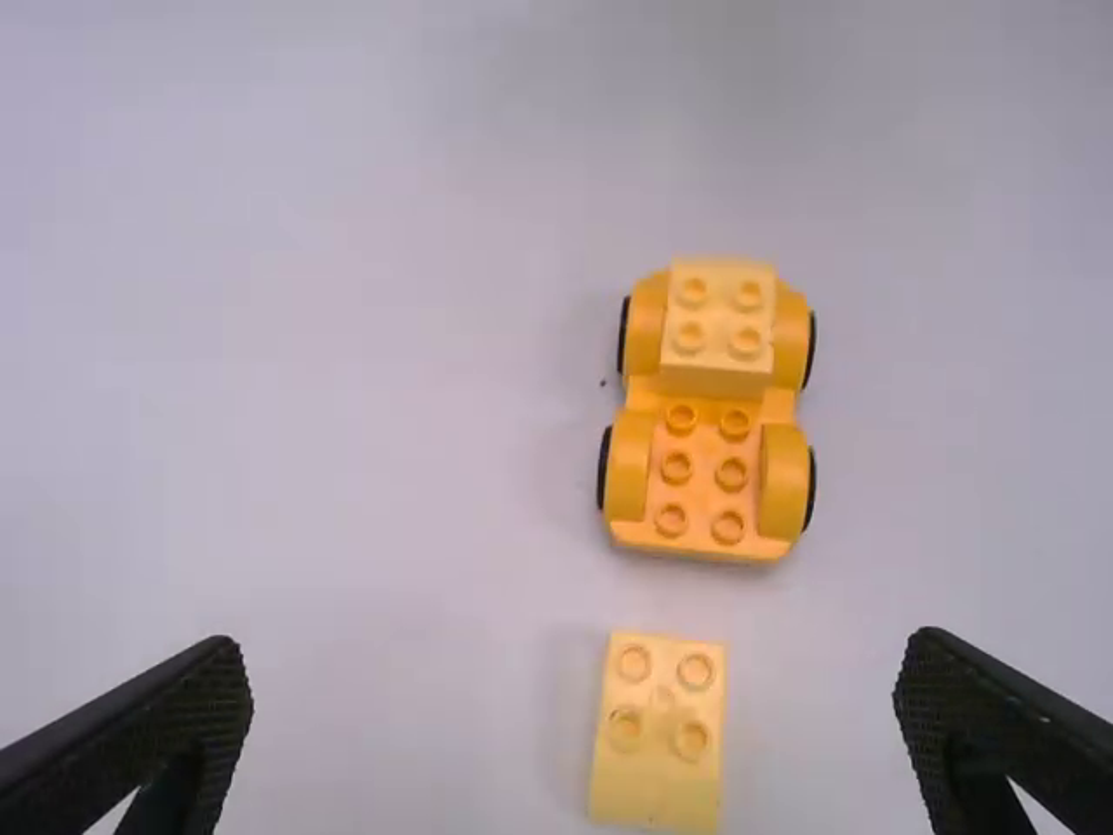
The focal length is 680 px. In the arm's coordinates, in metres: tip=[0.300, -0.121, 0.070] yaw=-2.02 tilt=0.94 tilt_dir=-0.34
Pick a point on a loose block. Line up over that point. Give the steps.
Loose block: pixel (659, 750)
Where the gripper would land: (625, 717)
Offset right in the image ≈ 0.008 m
Offset up in the image ≈ -0.007 m
Image right, in the arm's axes = (cos(yaw), sin(yaw)) = (cos(-2.02), sin(-2.02)) = (-0.434, -0.901)
Image up, in the arm's axes = (-sin(yaw), cos(yaw)) = (0.901, -0.434)
Move = offset right * image right + offset up * image up = 0.008 * (-0.434, -0.901) + (-0.007) * (0.901, -0.434) = (-0.010, -0.004) m
Goal = tip + move = (0.300, -0.121) + (-0.010, -0.004) = (0.290, -0.125) m
Length of the move = sqrt((-0.010)^2 + (-0.004)^2) = 0.011 m
Lined up before the move (within 0.02 m)? 0.011 < 0.02, so yes
